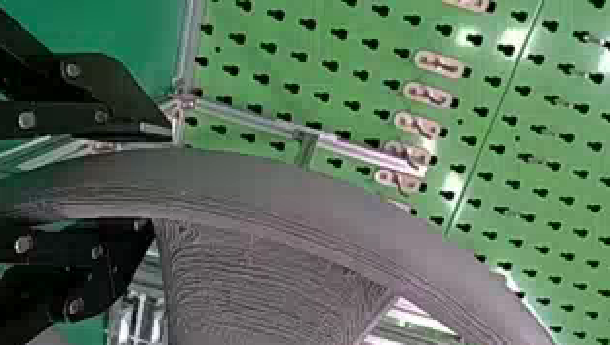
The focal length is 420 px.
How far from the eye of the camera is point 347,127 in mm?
682

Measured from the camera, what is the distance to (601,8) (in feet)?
1.90

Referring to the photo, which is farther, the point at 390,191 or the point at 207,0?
the point at 390,191

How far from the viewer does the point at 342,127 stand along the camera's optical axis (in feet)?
2.24

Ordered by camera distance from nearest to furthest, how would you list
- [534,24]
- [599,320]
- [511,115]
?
[534,24]
[511,115]
[599,320]

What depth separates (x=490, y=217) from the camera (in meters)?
0.70

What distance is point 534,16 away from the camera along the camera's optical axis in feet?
1.95

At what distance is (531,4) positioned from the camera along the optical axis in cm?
58.9

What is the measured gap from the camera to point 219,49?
2.188 ft

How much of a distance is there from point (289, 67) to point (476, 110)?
305 millimetres

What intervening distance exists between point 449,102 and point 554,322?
0.48 meters

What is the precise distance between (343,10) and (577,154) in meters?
0.44

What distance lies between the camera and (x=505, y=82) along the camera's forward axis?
0.63 meters

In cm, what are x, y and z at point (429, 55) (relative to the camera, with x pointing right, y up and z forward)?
(19.1, 17.9, 63.0)

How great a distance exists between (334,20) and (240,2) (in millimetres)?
144

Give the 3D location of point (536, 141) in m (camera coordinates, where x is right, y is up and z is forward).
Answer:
(0.377, 0.051, 0.652)

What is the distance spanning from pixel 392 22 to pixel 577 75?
298 millimetres

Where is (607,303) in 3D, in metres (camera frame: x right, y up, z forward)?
(0.563, -0.244, 0.732)

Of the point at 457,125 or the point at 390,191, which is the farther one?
the point at 390,191

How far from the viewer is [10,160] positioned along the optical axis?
371mm

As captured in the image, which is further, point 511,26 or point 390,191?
point 390,191

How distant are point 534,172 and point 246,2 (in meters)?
0.54

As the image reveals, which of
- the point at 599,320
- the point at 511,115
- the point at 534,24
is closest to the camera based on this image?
the point at 534,24
